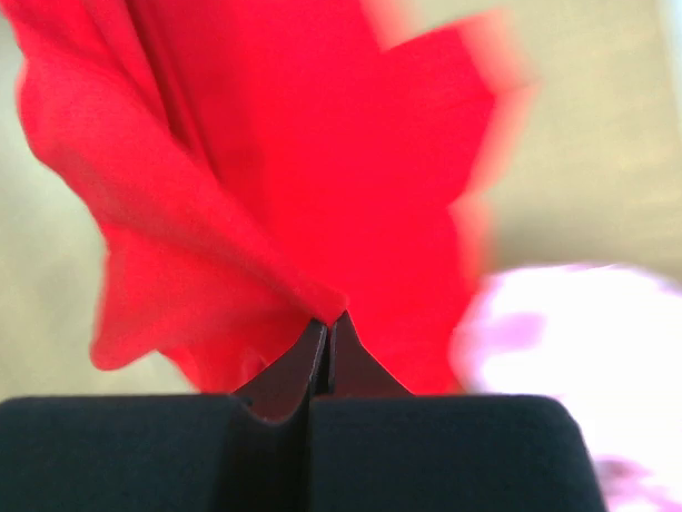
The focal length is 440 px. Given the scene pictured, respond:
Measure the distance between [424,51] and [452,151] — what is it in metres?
0.075

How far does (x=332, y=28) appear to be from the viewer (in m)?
0.299

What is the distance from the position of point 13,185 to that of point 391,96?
26.1cm

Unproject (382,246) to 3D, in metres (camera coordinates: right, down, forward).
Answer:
(0.030, -0.007, 0.321)

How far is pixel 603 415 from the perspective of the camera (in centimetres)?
24.6

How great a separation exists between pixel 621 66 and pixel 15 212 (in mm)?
461

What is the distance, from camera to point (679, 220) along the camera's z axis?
0.374 metres

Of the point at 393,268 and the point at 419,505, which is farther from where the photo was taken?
the point at 393,268

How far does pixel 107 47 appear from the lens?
26.7cm

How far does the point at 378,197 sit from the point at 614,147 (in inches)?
8.16

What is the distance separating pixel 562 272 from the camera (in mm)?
277

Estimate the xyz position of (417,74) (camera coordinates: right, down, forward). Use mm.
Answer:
(56, -132, 317)

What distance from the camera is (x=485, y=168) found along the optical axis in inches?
13.29

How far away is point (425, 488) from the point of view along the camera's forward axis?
0.029 metres

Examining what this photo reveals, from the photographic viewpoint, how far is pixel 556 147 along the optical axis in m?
0.346

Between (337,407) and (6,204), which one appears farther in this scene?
(6,204)

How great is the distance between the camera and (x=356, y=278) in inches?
12.50

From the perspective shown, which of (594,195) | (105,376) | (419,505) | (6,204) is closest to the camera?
(419,505)

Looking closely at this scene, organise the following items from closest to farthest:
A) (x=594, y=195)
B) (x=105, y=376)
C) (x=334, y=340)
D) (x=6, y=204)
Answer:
(x=334, y=340)
(x=6, y=204)
(x=105, y=376)
(x=594, y=195)

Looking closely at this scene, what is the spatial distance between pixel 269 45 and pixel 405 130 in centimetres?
10.9

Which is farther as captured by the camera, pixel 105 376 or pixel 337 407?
pixel 105 376

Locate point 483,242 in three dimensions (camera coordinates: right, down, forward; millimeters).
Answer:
(113, -11, 345)

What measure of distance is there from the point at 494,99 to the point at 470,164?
5.2cm
